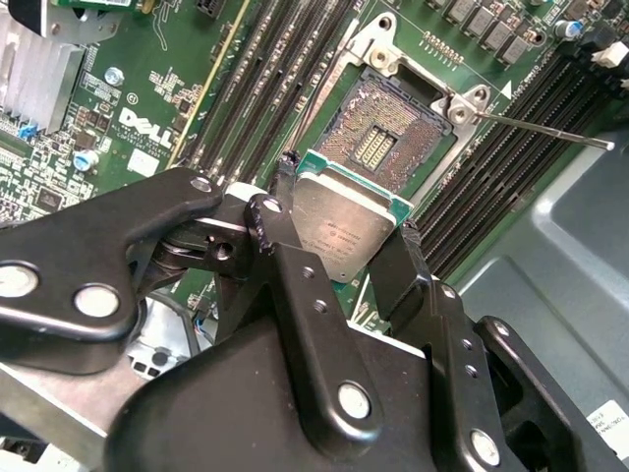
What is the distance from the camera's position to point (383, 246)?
15.1cm

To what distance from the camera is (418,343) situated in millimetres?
105

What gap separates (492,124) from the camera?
0.619 ft

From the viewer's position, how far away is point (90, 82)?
177mm

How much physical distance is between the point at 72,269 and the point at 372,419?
55mm

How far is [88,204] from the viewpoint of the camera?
0.265 feet

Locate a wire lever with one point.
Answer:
(550, 131)

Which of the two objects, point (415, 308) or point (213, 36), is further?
point (213, 36)

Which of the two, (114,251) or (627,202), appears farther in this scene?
(627,202)

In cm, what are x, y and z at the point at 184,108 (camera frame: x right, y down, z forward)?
(-6.1, -5.9, 18.3)

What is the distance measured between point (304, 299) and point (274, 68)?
13.0 centimetres

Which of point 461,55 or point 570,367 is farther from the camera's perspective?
point 461,55

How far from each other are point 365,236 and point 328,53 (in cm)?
8.5

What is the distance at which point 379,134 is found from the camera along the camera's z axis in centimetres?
18.8

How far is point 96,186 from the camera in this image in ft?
0.660

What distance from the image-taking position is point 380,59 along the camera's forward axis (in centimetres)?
17.2

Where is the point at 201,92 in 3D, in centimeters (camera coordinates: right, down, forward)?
(-5.2, -6.6, 18.0)

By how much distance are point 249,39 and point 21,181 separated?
5.49 inches
